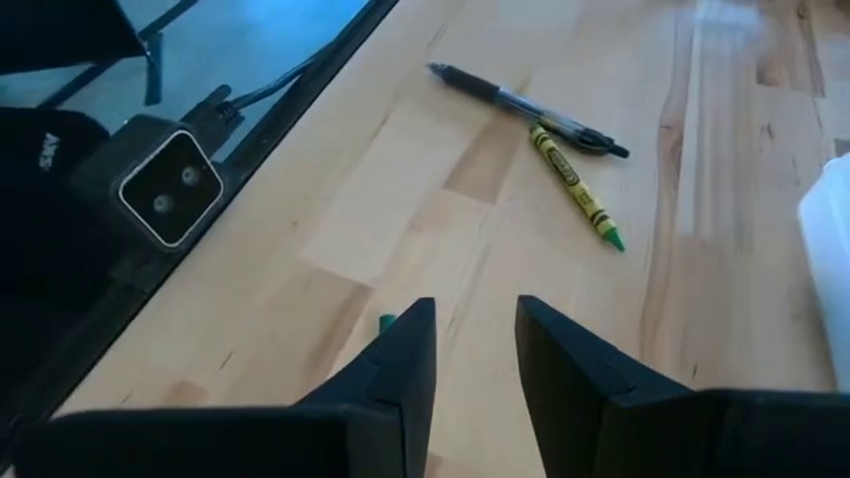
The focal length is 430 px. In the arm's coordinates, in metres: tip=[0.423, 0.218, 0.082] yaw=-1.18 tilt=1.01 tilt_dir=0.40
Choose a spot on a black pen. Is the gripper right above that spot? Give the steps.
Black pen: at (523, 105)
Going straight down, the gripper lands at: (460, 407)
Error right in the picture ≈ 0.046 m
Error up in the picture ≈ 0.177 m
Picture right, in the arm's axes = (cos(yaw), sin(yaw)) = (cos(-1.18), sin(-1.18)) = (0.381, -0.925)
Picture up, in the arm's axes = (-sin(yaw), cos(yaw)) = (0.925, 0.381)
Move = error right × picture right + error up × picture up = 0.046 × (0.381, -0.925) + 0.177 × (0.925, 0.381) = (0.181, 0.025) m
New position = tip + move = (0.423, 0.218) + (0.181, 0.025) = (0.604, 0.243) m
Distance to move = √(0.181² + 0.025²) = 0.183 m
Lined up (within 0.02 m)? 0.183 ≥ 0.02, so no
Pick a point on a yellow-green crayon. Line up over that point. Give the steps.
Yellow-green crayon: at (582, 186)
Going straight down, the gripper lands at: (460, 407)
Error right in the picture ≈ 0.069 m
Error up in the picture ≈ 0.112 m
Picture right, in the arm's axes = (cos(yaw), sin(yaw)) = (cos(-1.18), sin(-1.18)) = (0.381, -0.925)
Picture up, in the arm's axes = (-sin(yaw), cos(yaw)) = (0.925, 0.381)
Move = error right × picture right + error up × picture up = 0.069 × (0.381, -0.925) + 0.112 × (0.925, 0.381) = (0.130, -0.021) m
New position = tip + move = (0.423, 0.218) + (0.130, -0.021) = (0.553, 0.197) m
Distance to move = √(0.130² + (-0.021)²) = 0.132 m
Lined up to begin with (within 0.02 m)? 0.132 ≥ 0.02, so no
